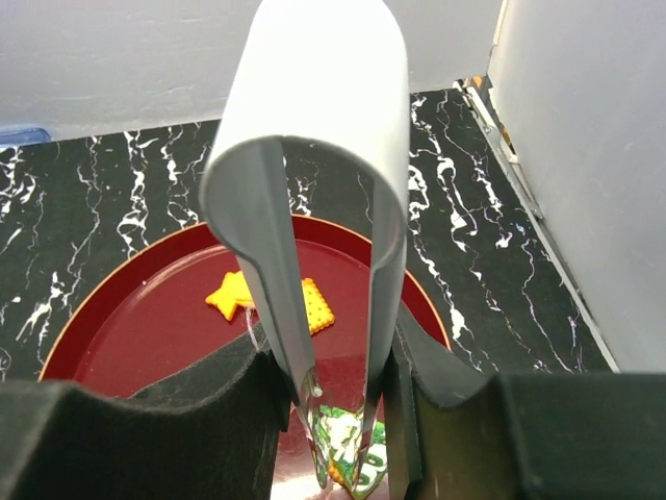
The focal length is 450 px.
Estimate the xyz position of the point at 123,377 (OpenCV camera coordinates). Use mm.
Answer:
(-162, 99, 358)

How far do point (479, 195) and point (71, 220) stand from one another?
0.403 metres

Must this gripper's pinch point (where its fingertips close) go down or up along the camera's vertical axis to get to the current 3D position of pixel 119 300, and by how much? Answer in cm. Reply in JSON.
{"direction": "down", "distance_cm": 2.3}

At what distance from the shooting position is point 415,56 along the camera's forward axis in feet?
1.724

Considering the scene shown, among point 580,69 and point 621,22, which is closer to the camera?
point 621,22

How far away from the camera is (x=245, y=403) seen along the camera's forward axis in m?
0.065

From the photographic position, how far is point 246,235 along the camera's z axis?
0.078 meters

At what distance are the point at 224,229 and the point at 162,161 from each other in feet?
1.494

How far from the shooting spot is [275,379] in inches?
3.38

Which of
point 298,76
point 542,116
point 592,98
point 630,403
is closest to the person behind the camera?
point 630,403

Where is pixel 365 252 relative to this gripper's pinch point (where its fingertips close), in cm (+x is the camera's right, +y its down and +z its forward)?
(2.8, -1.7, 25.2)

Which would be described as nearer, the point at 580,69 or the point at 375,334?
the point at 375,334

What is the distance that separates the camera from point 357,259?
41.0 cm

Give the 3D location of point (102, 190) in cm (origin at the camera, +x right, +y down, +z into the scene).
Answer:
(-23.1, -6.0, 46.8)

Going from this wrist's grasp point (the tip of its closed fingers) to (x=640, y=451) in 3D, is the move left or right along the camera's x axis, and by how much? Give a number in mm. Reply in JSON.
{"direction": "right", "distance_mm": 19}

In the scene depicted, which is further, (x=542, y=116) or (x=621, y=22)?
(x=542, y=116)

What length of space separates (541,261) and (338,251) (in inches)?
7.51

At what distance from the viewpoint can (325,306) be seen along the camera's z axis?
0.375 meters

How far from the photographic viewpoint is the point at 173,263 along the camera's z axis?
0.410m

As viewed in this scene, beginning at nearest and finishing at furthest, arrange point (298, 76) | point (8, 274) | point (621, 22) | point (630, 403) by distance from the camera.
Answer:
1. point (630, 403)
2. point (298, 76)
3. point (621, 22)
4. point (8, 274)

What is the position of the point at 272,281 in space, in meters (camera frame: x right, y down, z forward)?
(-0.011, 0.006, 0.087)

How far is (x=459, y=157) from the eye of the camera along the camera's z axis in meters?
0.487

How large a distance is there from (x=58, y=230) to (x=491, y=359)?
1.350 ft

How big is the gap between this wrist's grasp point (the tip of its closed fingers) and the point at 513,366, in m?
0.266

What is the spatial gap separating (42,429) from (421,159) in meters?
0.482

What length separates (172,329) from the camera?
0.379 metres

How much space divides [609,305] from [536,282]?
0.224 ft
